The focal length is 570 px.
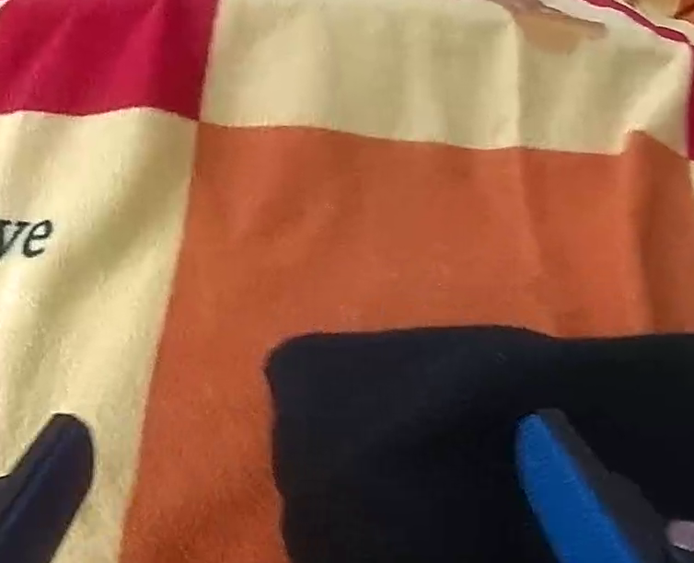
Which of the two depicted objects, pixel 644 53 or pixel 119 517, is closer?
pixel 119 517

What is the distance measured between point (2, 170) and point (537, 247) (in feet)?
0.71

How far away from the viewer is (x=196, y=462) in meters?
0.15

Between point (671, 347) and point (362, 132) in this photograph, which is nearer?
point (671, 347)

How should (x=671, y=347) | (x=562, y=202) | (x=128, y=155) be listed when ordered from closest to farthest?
(x=671, y=347) < (x=128, y=155) < (x=562, y=202)

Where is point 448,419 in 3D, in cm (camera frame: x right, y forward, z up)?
(2.2, 12.0, -3.0)

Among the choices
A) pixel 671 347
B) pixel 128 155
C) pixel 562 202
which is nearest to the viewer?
pixel 671 347

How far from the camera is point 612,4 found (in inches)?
16.02

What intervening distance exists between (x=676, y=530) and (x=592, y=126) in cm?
20.4

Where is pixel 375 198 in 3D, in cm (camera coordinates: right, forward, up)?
(1.1, 21.5, 3.2)

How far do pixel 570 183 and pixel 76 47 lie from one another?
8.70 inches

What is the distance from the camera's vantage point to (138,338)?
173 mm

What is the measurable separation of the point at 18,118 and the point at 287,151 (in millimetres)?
117

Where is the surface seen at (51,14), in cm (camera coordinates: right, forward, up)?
(-13.6, 21.6, 12.4)

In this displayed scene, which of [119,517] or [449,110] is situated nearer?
[119,517]

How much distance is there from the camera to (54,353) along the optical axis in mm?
165

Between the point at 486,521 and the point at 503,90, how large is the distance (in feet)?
0.61

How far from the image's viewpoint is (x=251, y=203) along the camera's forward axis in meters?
0.21

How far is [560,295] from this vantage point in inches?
7.80

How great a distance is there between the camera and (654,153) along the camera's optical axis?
23.0 centimetres

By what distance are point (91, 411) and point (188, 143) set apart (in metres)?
0.11

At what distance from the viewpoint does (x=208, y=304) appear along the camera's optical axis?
18.4 centimetres

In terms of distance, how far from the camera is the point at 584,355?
128 mm
